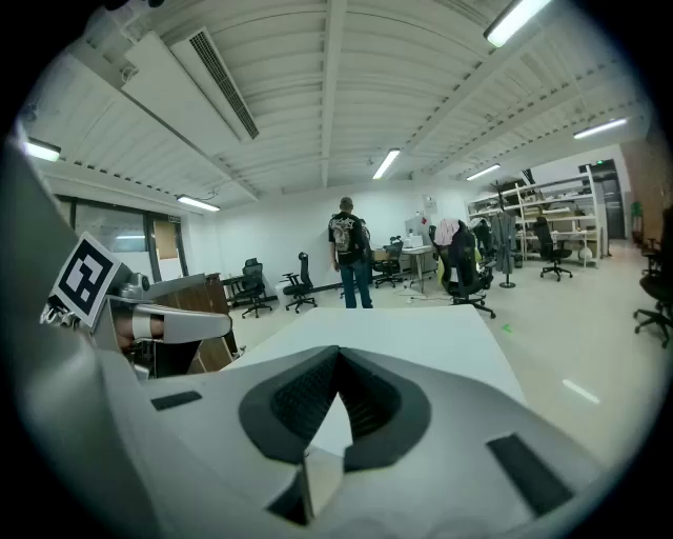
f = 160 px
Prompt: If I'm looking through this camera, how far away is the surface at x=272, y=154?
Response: 2.31 m

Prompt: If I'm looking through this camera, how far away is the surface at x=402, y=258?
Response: 4.22 m

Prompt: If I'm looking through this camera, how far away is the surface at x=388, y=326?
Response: 0.55 m

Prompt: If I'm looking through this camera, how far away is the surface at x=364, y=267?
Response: 2.10 m

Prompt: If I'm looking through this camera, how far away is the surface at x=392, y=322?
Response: 0.57 m

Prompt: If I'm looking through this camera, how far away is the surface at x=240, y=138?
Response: 1.47 m

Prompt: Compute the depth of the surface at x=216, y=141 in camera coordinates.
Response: 1.29 m

